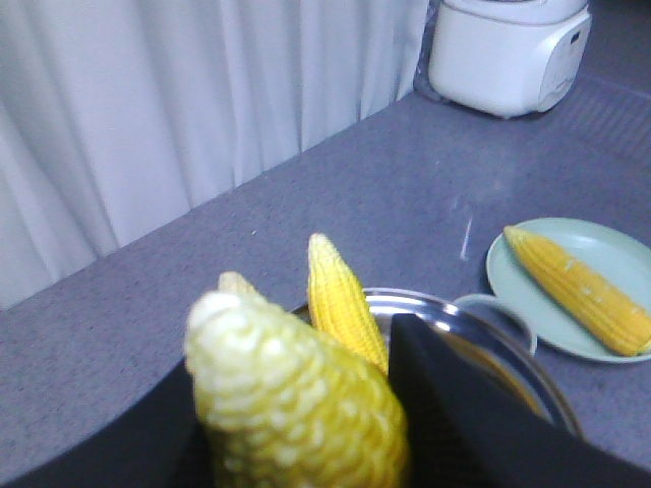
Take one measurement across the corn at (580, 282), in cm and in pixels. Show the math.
Actual size: about 4.6 cm
Edge pixels: (561, 304), (592, 270)
Apparent size = sqrt((592 - 561)^2 + (304 - 270)^2) = 46 px
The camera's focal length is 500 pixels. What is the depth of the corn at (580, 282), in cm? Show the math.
Distance from the camera = focal length * actual size / apparent size = 500 * 4.6 / 46 = 50.0 cm
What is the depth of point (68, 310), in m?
0.562
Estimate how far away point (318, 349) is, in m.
0.087
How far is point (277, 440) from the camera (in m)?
0.079
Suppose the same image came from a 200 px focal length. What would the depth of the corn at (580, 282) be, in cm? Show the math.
Distance from the camera = focal length * actual size / apparent size = 200 * 4.6 / 46 = 20.0 cm
